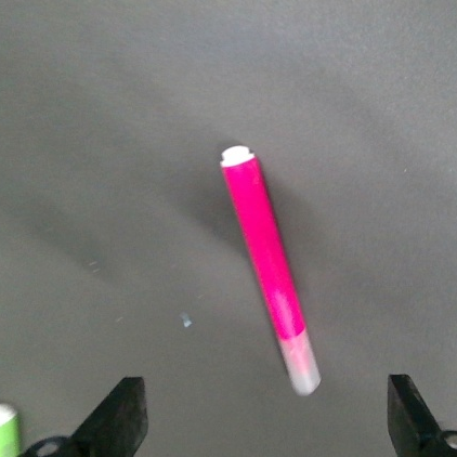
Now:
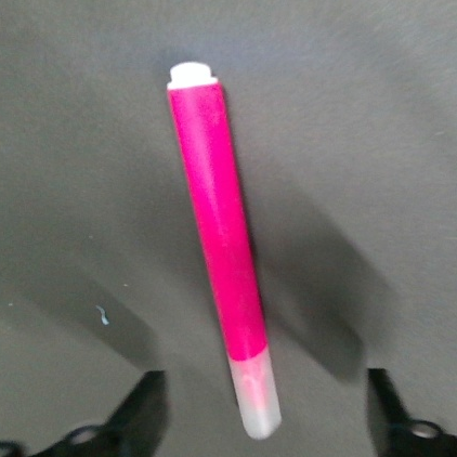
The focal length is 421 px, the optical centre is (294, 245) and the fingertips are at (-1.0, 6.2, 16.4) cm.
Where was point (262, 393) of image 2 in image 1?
[305, 362]
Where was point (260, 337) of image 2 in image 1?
[300, 321]
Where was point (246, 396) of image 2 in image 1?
[293, 365]
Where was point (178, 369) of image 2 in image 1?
[240, 352]
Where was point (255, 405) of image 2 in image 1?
[300, 371]
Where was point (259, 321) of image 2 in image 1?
[298, 309]
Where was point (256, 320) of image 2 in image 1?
[296, 309]
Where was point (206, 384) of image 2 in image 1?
[262, 360]
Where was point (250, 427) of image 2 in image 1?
[298, 388]
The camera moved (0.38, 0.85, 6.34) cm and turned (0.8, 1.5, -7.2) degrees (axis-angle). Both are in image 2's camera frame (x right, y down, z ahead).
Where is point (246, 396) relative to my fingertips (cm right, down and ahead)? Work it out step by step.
In image 1: (293, 365)
Lens distortion: small
Corrected for the turn = (293, 365) rotated by (-0.8, -1.5, 7.2) degrees = (266, 370)
Parallax in y = 370 - 396 = -26 px
Pixels from centre = 370 - 245 = 125 px
Depth = (focal length * move down - pixels from centre * move ahead) / parallax = (421 * 0.85 - 125 * 6.34) / (-26) = (357.85 - 792.5) / (-26) = -434.65 / (-26) = 16.7 cm
Right of the camera = (x - centre x) * depth / focal length = (246 - 294) * 16.7 / 421 = -1.9 cm
Down from the camera = (y - centre y) * depth / focal length = (396 - 245) * 16.7 / 421 = 6.0 cm
From the fingertips = (right, down, depth) - fingertips = (-1.9, 6.0, 16.7) - (-1.0, 6.2, 16.4) = (-0.9, -0.2, 0.3) cm
Would closing now pinch that exact spot? yes
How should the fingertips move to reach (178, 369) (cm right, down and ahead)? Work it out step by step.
In image 1: (240, 352)
Lens distortion: small
Corrected for the turn = (240, 352) rotated by (-0.8, -1.5, 7.2) degrees = (215, 350)
Parallax in x = 215 - 178 = 37 px
Pixels from centre = 215 - 294 = -79 px
Depth = (focal length * move right - pixels from centre * move ahead) / parallax = (421 * 0.38 - (-79) * 6.34) / 37 = (159.98 - (-500.86)) / 37 = 660.84 / 37 = 17.9 cm
Right of the camera = (x - centre x) * depth / focal length = (178 - 294) * 17.9 / 421 = -4.9 cm
Down from the camera = (y - centre y) * depth / focal length = (369 - 245) * 17.9 / 421 = 5.3 cm
From the fingertips = (right, down, depth) - fingertips = (-4.9, 5.3, 17.9) - (-1.0, 6.2, 16.4) = (-3.9, -0.9, 1.5) cm
Would closing now pinch that exact spot? no
